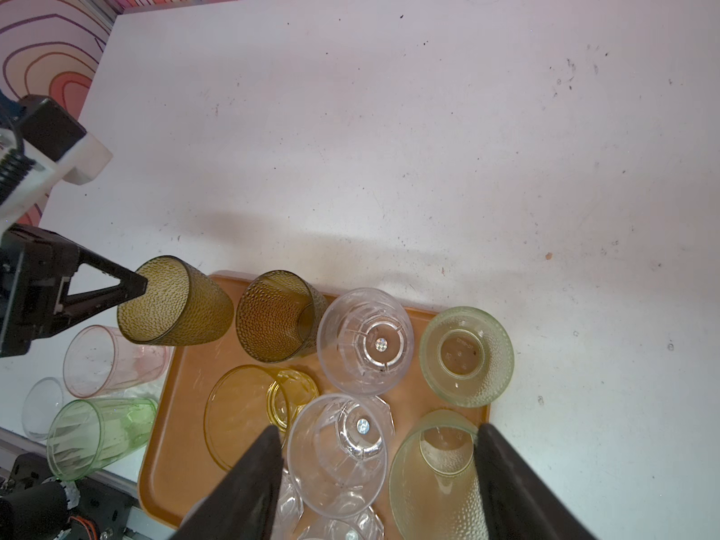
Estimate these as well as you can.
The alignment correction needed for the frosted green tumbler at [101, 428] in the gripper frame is 283 mm left and 195 mm down.
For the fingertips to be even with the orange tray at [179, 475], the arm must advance 159 mm.
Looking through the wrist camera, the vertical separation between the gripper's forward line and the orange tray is 280 mm down.
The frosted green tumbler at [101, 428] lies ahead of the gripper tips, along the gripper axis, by 155 mm.
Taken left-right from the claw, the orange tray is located 228 mm left.
